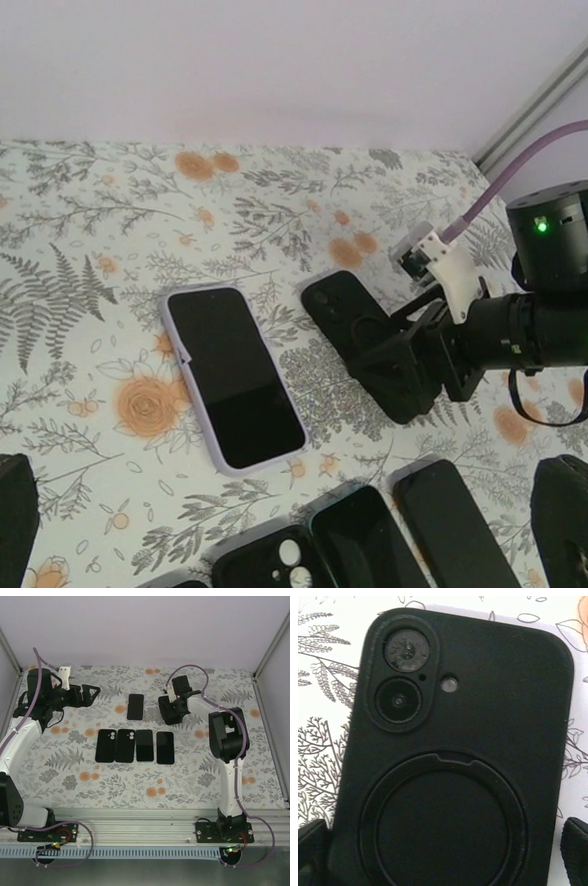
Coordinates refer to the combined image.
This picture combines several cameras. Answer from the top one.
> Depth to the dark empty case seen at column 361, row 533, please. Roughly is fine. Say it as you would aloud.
fifteen inches
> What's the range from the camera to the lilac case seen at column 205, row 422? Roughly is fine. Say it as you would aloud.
fifteen inches
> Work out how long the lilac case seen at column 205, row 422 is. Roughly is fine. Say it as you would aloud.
six inches
